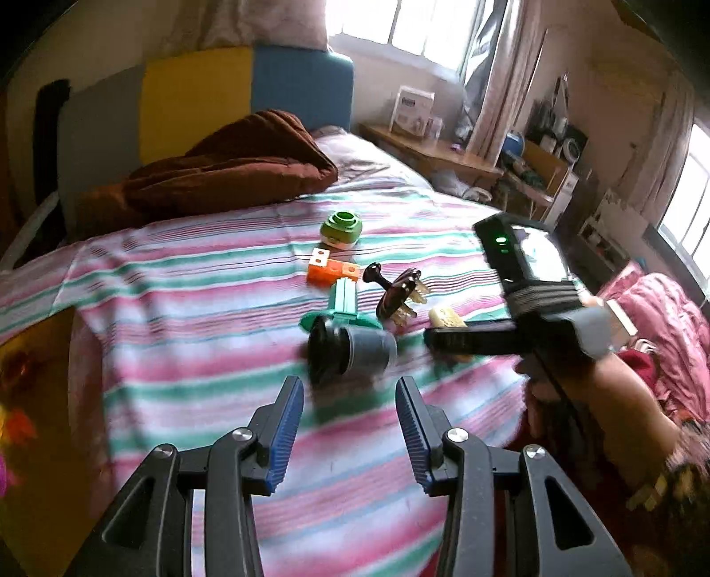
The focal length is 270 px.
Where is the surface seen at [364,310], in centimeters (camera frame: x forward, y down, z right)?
(29.8, 0.0, 1.6)

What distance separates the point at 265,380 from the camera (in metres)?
0.216

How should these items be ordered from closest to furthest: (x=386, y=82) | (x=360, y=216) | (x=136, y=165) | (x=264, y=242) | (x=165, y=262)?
(x=165, y=262) → (x=264, y=242) → (x=360, y=216) → (x=136, y=165) → (x=386, y=82)

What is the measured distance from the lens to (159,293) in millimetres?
245

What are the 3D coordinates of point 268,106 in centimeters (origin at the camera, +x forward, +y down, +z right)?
(68.4, -66.8, -26.5)

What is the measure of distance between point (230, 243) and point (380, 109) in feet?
4.012

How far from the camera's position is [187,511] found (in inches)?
2.13

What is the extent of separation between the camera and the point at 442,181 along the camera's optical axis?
39.51 inches

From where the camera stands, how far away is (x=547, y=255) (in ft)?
0.509

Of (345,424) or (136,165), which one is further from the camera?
(136,165)

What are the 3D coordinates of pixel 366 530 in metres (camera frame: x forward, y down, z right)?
(0.144, 0.152, 0.012)

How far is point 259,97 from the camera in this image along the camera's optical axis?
648mm

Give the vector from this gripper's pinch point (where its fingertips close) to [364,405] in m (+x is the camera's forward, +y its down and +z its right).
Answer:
(0.088, 0.044, 0.012)

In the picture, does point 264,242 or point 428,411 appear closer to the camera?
point 428,411

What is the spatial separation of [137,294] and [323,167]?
0.347 m

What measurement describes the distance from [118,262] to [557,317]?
455 millimetres

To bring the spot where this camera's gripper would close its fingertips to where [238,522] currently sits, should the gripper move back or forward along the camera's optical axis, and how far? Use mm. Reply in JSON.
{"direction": "back", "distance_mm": 87}

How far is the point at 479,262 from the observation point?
0.420m

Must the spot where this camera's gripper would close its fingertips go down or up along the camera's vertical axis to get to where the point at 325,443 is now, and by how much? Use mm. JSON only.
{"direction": "down", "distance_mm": 65}

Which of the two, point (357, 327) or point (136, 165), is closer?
point (357, 327)

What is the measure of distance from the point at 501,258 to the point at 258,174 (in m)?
0.365

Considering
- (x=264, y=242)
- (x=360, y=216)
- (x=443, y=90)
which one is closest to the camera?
(x=264, y=242)

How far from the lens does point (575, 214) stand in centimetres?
173.0

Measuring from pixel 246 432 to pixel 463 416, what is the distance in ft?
0.689

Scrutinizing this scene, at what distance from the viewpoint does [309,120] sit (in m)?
0.779

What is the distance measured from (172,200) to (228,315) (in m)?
0.249

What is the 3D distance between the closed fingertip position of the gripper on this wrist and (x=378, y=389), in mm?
109
